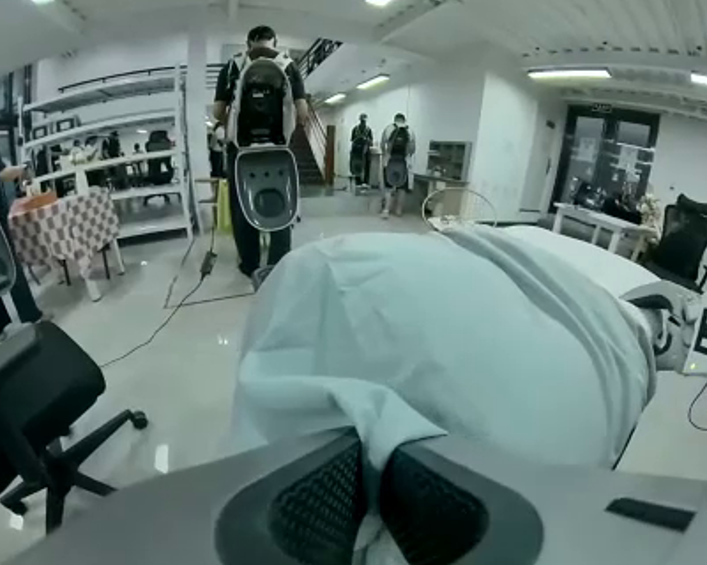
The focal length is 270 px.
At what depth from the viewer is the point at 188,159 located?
119.14 inches

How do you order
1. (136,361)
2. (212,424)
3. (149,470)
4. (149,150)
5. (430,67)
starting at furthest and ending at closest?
(430,67) > (149,150) > (136,361) > (212,424) > (149,470)

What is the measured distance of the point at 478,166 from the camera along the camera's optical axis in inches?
144.72

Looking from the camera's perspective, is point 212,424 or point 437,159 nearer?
point 212,424

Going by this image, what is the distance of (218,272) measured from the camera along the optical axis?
2.11 meters

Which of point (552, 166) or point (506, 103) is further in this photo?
point (552, 166)

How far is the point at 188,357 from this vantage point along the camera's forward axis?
1.23 m

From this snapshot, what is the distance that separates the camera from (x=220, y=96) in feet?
4.28

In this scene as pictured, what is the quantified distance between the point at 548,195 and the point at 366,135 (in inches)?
157.07

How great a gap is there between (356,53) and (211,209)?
3.94m

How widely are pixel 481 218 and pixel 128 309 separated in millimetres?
4687

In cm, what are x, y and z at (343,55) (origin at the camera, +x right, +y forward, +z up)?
(-25.3, 432.0, 441.6)

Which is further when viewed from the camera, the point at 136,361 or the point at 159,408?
the point at 136,361

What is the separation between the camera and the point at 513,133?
365.9cm

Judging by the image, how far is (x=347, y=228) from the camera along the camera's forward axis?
3.46 meters

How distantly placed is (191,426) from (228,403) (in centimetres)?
17.7

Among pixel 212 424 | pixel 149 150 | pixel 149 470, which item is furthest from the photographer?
pixel 149 150

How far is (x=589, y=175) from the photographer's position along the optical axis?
393.9cm

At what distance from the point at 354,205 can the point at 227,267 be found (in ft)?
8.52

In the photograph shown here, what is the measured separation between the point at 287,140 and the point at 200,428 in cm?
145.5

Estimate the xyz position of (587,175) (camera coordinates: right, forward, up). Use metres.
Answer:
(4.563, 3.974, 2.191)

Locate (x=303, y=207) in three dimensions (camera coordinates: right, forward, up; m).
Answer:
(-0.756, 3.902, 1.123)

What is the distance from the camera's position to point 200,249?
261.1cm
